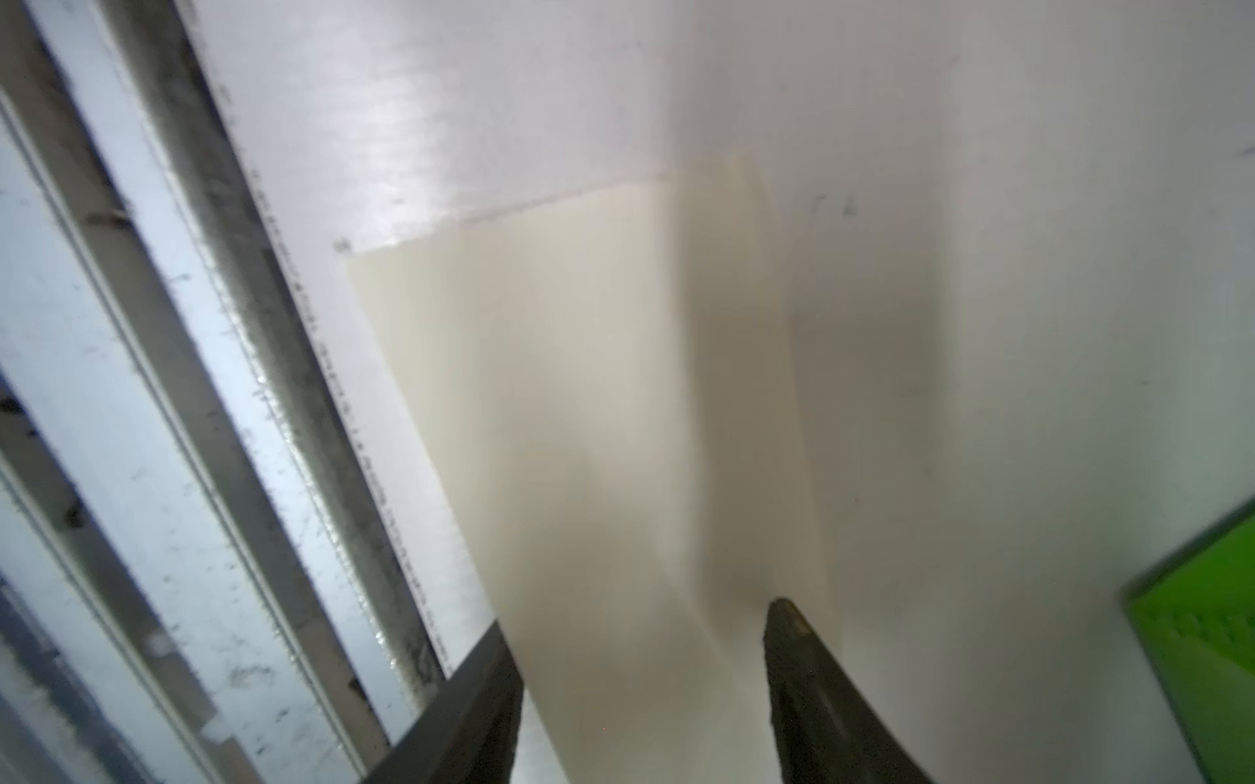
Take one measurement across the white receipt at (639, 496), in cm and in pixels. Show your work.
True size ≈ 7.0 cm
Opposite edges: (466, 539), (805, 456)
Apparent size = √((805 - 466)² + (539 - 456)²) = 349 px
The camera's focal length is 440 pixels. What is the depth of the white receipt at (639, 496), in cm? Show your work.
Distance = focal length · true size / apparent size = 440 · 7.0 / 349 = 8.8 cm
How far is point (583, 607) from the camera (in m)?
0.089
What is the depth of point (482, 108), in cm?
7.1
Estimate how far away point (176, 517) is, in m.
0.082
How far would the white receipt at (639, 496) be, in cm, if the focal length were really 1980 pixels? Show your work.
Distance = focal length · true size / apparent size = 1980 · 7.0 / 349 = 39.7 cm
